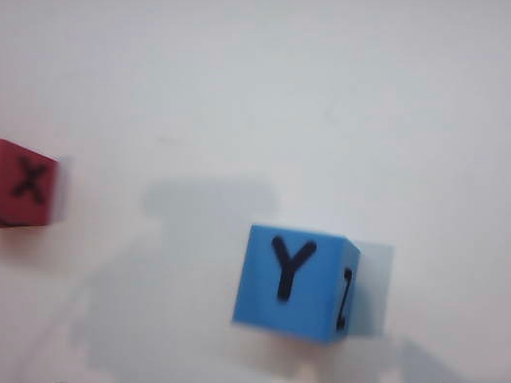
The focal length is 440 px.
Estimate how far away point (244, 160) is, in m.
0.302
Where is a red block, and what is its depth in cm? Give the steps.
Position in the image: (14, 182)
Edges: (17, 144), (17, 227)
Apparent span = 227 - 144 = 83 px
Actual span ≈ 5.8 cm
Distance = focal length × actual span / apparent span = 440 × 5.8 / 83 = 30.7 cm
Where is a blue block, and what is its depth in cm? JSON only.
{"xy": [296, 281], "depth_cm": 21.6}
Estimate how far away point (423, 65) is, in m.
0.284
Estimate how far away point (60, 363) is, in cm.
30.4
